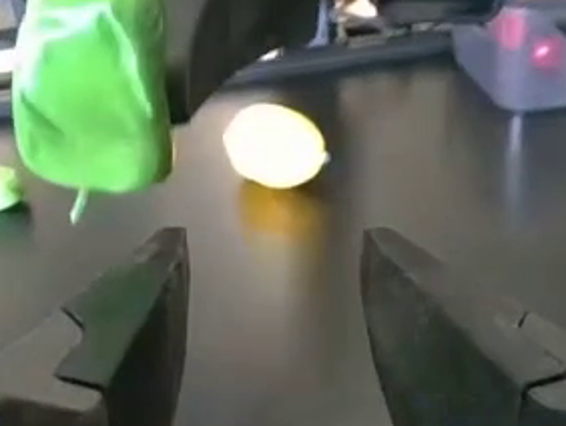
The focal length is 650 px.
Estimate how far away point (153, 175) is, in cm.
10.4
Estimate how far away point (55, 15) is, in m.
0.091
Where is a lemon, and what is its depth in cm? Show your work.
Position in the image: (273, 143)
Opposite edges: (228, 127), (321, 165)
Span in the image = √((321 − 228)² + (165 − 127)²) = 100 px
Physical span ≈ 6.6 cm
Distance = focal length × physical span / span in the image = 650 × 6.6 / 100 = 42.9 cm
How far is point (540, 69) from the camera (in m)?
0.454
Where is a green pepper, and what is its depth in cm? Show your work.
Position in the image: (91, 115)
Opposite edges: (13, 88), (166, 79)
Span in the image = √((166 − 13)² + (88 − 79)²) = 153 px
Physical span ≈ 2.2 cm
Distance = focal length × physical span / span in the image = 650 × 2.2 / 153 = 9.3 cm
